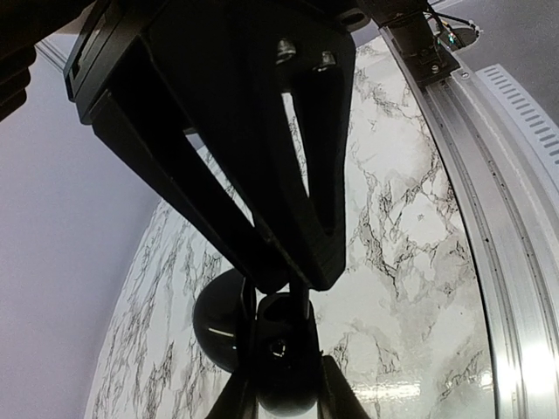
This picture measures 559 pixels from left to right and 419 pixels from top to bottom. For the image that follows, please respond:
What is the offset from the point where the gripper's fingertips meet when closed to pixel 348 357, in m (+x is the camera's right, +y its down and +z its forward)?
(0.050, 0.061, 0.123)

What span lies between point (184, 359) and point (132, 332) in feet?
0.68

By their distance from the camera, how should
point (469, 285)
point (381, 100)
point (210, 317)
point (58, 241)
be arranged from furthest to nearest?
1. point (58, 241)
2. point (381, 100)
3. point (469, 285)
4. point (210, 317)

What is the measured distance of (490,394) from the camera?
0.433ft

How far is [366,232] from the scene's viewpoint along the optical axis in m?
0.28

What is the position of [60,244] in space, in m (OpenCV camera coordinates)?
(-0.532, 0.069, 0.559)

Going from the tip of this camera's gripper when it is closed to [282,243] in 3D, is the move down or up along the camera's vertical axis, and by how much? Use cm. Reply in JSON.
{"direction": "up", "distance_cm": 4.6}

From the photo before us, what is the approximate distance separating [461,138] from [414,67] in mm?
172

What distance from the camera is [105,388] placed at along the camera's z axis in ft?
1.42

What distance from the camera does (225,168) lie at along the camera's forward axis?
2.42 inches

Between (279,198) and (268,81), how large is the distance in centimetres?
2.5

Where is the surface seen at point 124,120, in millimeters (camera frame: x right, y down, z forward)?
(-40, -24, 64)

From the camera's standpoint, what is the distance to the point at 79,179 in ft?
2.11

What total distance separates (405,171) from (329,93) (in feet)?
0.76

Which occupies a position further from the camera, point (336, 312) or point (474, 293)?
point (336, 312)

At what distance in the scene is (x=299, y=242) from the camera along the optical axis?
0.07m

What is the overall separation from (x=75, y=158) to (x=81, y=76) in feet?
2.53

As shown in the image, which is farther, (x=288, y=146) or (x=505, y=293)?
(x=505, y=293)

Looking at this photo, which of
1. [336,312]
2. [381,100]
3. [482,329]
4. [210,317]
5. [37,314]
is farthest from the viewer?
[37,314]

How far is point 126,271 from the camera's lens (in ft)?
2.25

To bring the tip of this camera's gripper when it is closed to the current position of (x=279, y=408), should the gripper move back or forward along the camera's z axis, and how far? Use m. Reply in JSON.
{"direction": "back", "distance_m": 0.023}

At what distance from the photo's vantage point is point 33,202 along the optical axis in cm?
52.5

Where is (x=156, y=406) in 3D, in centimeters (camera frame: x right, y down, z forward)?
(-17.5, 26.0, 31.8)

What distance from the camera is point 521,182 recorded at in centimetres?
19.5

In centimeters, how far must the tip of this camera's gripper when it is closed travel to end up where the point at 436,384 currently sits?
13.7

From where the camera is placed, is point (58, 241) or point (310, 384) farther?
point (58, 241)

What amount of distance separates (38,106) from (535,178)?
1.00 m
